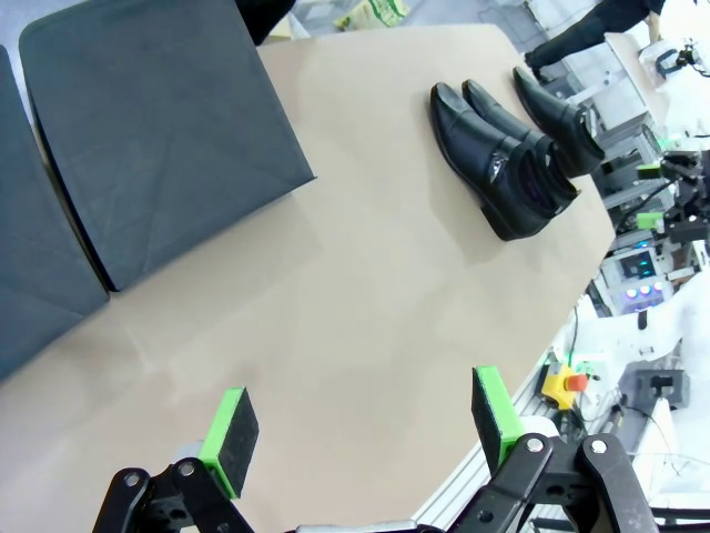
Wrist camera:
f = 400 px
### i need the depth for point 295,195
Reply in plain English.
The photo places point 295,195 at a depth of 0.440 m.

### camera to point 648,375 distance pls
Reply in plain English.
Looking through the camera, point 648,375 is about 2.512 m away.

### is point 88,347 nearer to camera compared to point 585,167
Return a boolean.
True

